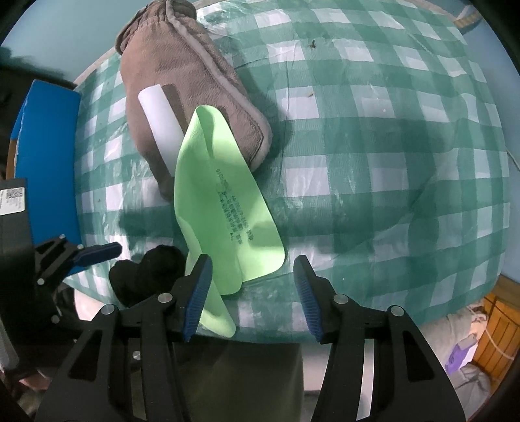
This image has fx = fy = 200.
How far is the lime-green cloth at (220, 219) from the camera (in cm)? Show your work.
Real size ~ 6.5 cm
Opposite edges: (181, 230), (267, 207)
Apparent size = sqrt((267 - 181)**2 + (230 - 207)**2) = 89 px
Distance = focal length * real size / apparent size = 200 * 6.5 / 89 = 14.6 cm
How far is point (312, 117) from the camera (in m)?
0.139
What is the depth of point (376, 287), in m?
0.132
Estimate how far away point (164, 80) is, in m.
0.112
